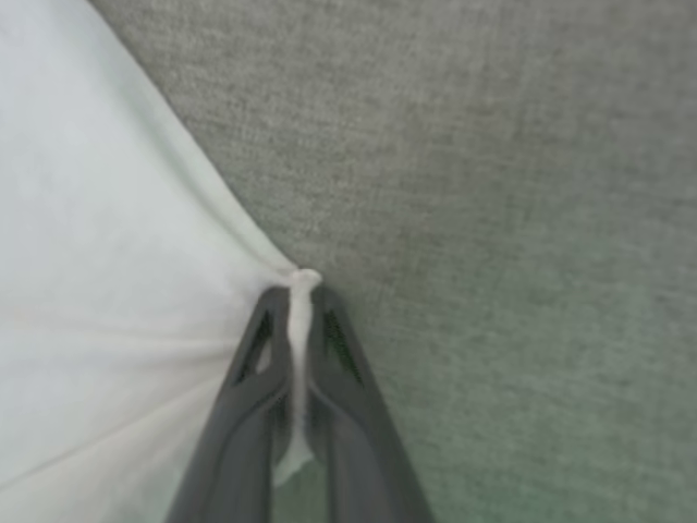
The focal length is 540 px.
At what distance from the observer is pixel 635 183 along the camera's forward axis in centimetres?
8.6

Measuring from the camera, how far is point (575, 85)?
87 mm

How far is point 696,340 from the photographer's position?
8.6 cm

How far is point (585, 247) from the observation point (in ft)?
0.286

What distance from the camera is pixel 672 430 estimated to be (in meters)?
0.086

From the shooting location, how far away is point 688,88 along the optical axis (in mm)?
87

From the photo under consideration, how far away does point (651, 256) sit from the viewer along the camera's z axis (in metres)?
0.086
